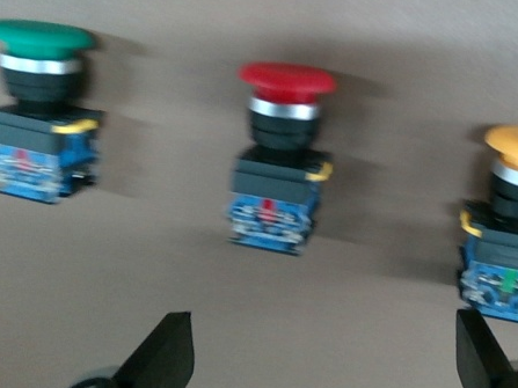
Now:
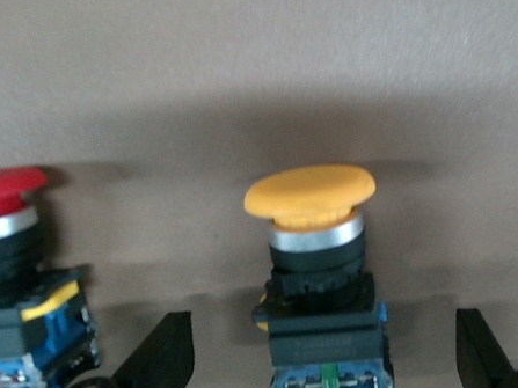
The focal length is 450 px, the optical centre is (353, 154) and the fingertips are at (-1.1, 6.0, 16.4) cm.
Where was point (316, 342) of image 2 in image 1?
[510, 252]
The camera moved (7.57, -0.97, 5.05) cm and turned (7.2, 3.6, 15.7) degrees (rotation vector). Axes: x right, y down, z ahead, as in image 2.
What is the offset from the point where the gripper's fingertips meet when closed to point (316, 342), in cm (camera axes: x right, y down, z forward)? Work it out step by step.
Match in image 1: (510, 252)
Lens distortion: small
Corrected for the turn = (510, 252) rotated by (-7.2, -3.6, -15.7) degrees = (512, 266)
Parallax in x = 512 - 316 = 196 px
Pixels from centre = 512 - 353 = 159 px
Depth = (focal length × move right - pixels from centre × move ahead) / parallax = (450 × 7.57 - 159 × 5.05) / 196 = (3406.5 - 802.95) / 196 = 2603.55 / 196 = 13.3 cm
Right of the camera = (x - centre x) × depth / focal length = (316 - 353) × 13.3 / 450 = -1.1 cm
Down from the camera = (y - centre y) × depth / focal length = (342 - 154) × 13.3 / 450 = 5.6 cm
From the fingertips = (right, down, depth) - fingertips = (-1.1, 5.6, 13.3) - (-1.1, 6.0, 16.4) = (0.0, -0.4, -3.1) cm
If I closed now, would that point be between the fingertips? maybe
